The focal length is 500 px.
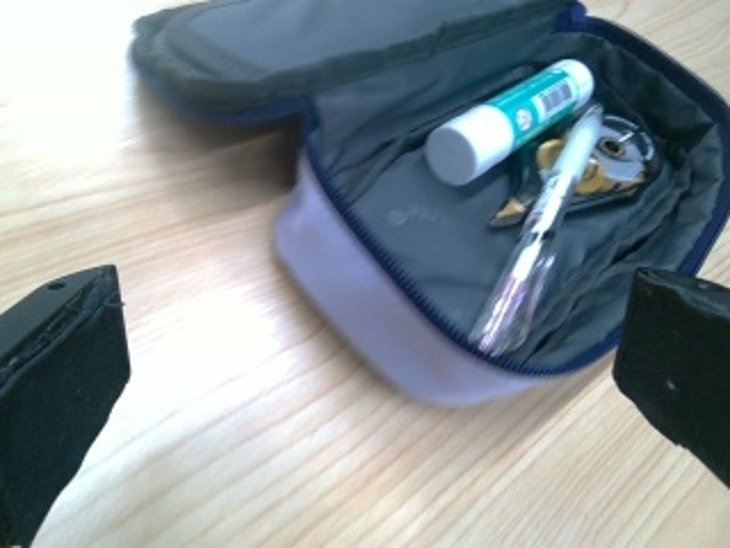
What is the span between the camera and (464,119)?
0.661 feet

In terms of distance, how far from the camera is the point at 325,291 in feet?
0.51

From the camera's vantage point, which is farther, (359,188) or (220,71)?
(359,188)

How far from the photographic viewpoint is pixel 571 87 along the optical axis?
0.774ft

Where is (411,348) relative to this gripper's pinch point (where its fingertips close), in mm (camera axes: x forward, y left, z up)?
(28, -13, -14)

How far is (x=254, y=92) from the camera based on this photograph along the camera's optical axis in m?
0.16

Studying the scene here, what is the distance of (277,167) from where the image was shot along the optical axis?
199mm

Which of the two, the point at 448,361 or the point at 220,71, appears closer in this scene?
the point at 448,361

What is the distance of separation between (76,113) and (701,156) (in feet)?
0.90

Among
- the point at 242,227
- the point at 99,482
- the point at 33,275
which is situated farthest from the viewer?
the point at 242,227

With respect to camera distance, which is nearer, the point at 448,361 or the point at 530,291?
the point at 448,361

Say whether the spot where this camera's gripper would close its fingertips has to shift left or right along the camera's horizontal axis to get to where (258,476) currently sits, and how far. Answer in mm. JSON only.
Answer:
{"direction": "left", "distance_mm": 30}

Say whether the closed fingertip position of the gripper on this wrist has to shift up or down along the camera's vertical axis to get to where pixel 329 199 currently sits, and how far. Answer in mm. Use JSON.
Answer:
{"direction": "up", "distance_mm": 28}

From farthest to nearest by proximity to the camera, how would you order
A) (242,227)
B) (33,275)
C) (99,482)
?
(242,227)
(33,275)
(99,482)

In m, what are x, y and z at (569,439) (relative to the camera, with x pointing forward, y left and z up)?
(0.181, -0.071, -0.058)

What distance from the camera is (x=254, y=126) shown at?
20.6 centimetres

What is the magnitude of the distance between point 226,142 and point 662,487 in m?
0.21

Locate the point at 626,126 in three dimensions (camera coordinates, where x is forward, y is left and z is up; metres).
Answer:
(0.241, -0.121, 0.069)

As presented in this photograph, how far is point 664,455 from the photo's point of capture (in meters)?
0.19

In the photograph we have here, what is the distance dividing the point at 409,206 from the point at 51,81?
152 mm

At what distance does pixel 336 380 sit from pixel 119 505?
0.07 metres

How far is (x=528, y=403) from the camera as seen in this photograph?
18.3cm

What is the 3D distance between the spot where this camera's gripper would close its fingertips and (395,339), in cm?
3.3

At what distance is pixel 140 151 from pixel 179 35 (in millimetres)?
49

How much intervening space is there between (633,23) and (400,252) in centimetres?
30.2

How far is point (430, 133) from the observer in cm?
22.3

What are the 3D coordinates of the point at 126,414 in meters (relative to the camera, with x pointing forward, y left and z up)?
(0.137, 0.069, -0.041)
